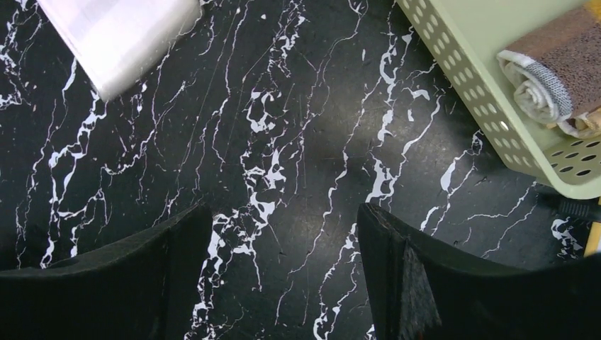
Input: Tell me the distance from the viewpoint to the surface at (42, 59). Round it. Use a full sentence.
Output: Looking through the camera, the surface at (42, 59) is about 35 cm away.
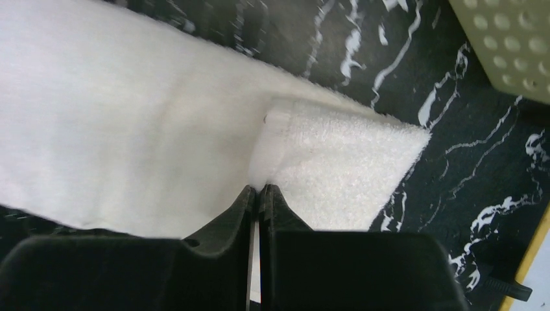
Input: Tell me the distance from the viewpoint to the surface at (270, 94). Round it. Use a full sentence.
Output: Looking through the camera, the surface at (270, 94) is about 19 cm away.
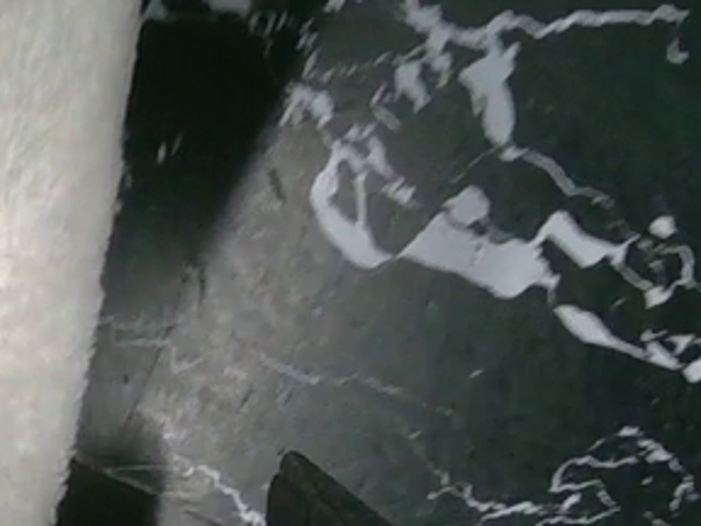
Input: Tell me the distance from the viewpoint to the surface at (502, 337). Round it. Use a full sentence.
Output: Looking through the camera, the surface at (502, 337) is about 21 cm away.
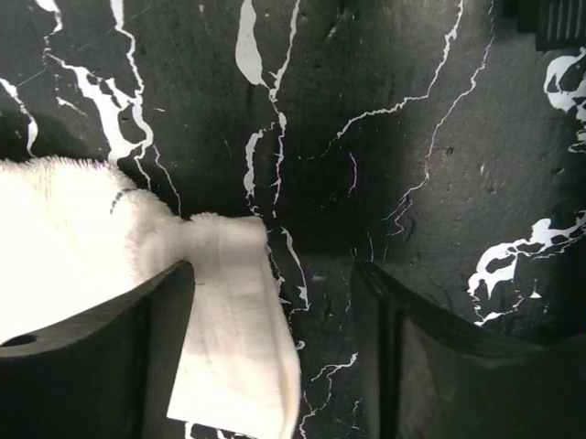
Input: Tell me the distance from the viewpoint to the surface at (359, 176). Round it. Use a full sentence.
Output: Looking through the camera, the surface at (359, 176) is about 15 cm away.
